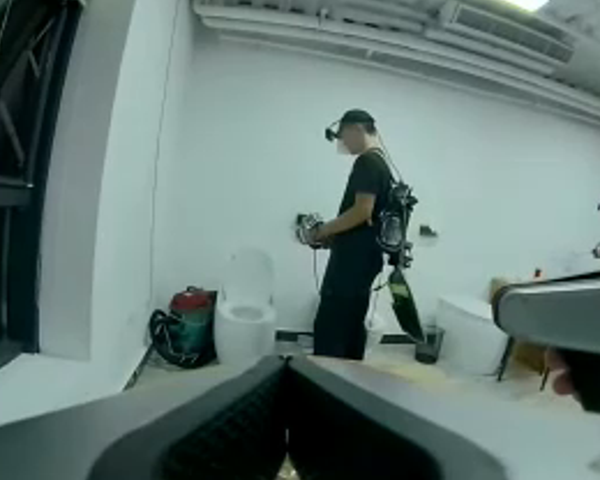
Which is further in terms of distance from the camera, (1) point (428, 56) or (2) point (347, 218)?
(1) point (428, 56)

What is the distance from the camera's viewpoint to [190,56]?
231.7 cm

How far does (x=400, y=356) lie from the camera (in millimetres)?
2780

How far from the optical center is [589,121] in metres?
3.321

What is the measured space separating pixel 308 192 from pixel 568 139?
3.108m

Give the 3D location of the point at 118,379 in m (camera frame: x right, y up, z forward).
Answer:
(-0.892, -0.714, 1.601)

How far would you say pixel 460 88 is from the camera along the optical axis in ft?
9.694

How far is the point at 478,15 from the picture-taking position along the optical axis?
209.3cm

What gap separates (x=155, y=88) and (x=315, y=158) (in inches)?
56.49

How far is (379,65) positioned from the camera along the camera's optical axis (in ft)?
9.007

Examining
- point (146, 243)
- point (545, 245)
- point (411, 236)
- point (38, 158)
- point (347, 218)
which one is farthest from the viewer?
point (545, 245)

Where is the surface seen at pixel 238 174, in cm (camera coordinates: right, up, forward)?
(-47.6, 50.7, 265.4)

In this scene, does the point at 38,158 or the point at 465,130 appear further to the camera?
the point at 465,130

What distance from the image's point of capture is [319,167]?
9.110 feet

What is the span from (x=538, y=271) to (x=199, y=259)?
3323 millimetres

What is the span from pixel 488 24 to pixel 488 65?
0.409 meters

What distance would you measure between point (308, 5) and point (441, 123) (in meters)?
1.584

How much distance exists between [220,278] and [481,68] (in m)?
2.796

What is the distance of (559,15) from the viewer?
6.655 ft

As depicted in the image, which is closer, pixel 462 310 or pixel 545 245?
pixel 462 310

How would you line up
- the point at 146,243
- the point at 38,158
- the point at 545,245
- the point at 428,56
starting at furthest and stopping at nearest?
1. the point at 545,245
2. the point at 428,56
3. the point at 146,243
4. the point at 38,158

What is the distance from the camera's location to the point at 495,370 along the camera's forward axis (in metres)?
2.504

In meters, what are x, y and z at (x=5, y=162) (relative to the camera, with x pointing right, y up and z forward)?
(-1.094, 0.260, 1.050)
